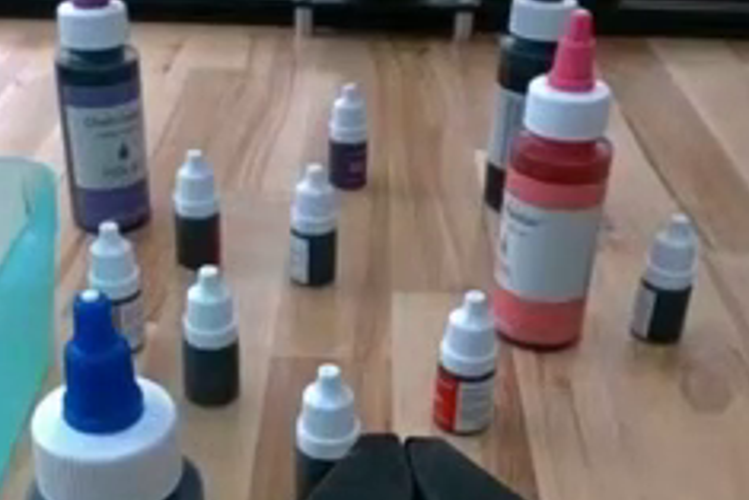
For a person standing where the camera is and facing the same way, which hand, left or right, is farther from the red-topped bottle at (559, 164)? Left
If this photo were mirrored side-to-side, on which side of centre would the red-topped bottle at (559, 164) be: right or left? Left
